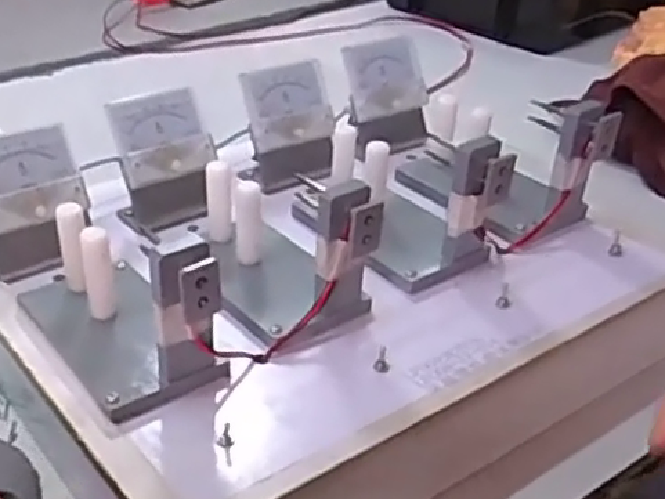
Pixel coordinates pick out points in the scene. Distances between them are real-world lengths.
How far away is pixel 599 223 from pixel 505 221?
0.068 metres

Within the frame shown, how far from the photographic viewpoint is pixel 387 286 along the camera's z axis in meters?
0.504

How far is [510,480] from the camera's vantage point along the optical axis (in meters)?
0.474

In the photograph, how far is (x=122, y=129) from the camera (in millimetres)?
543

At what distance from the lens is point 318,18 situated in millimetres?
1201

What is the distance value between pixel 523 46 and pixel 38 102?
609mm

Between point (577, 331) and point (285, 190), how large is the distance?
0.754 ft

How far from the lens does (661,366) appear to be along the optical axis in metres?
0.572

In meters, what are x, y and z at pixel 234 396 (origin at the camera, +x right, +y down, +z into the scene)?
(-0.051, 0.075, 0.415)

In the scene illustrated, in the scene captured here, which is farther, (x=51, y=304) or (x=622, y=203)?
(x=622, y=203)

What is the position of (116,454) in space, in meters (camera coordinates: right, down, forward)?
(-0.101, 0.095, 0.373)

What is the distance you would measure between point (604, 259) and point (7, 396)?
15.29 inches

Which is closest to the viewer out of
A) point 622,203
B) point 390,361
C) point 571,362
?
point 390,361

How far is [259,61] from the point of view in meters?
1.080

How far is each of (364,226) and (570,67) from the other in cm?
73.2

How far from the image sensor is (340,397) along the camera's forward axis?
418mm

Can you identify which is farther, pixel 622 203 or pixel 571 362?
pixel 622 203

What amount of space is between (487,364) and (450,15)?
853mm

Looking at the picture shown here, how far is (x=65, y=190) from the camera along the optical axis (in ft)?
1.643

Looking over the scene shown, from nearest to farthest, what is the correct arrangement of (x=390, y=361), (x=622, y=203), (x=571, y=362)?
(x=390, y=361) < (x=571, y=362) < (x=622, y=203)

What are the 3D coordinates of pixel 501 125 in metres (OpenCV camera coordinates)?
(0.195, -0.143, 1.021)

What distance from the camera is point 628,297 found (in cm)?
50.8
